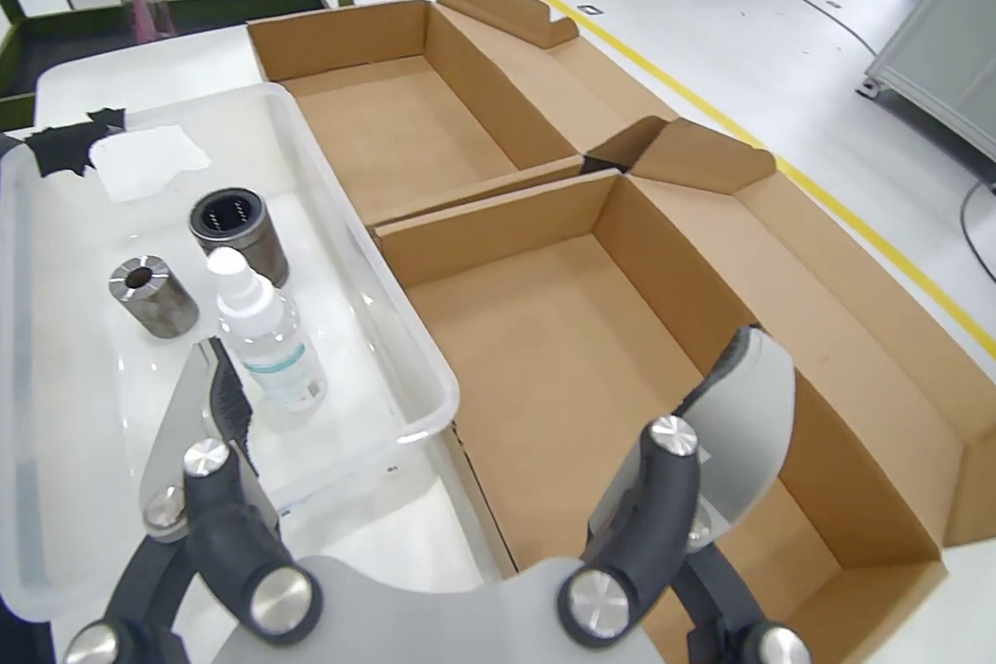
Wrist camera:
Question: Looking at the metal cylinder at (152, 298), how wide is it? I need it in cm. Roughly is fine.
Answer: The breadth of the metal cylinder at (152, 298) is about 4 cm.

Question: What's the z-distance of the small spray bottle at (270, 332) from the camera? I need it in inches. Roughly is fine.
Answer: The small spray bottle at (270, 332) appears at a camera distance of 8 in.

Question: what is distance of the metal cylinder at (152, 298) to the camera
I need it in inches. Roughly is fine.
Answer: From where the picture was taken, the metal cylinder at (152, 298) is about 11 in away.

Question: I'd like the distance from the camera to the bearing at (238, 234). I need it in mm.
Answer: From the viewpoint of this photo, the bearing at (238, 234) is 279 mm away.

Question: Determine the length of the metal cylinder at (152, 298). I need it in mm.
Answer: Based on the photo, the length of the metal cylinder at (152, 298) is estimated at 62 mm.

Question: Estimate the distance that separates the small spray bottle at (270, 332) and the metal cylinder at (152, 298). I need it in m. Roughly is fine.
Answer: The actual distance between the small spray bottle at (270, 332) and the metal cylinder at (152, 298) is close to 0.13 m.

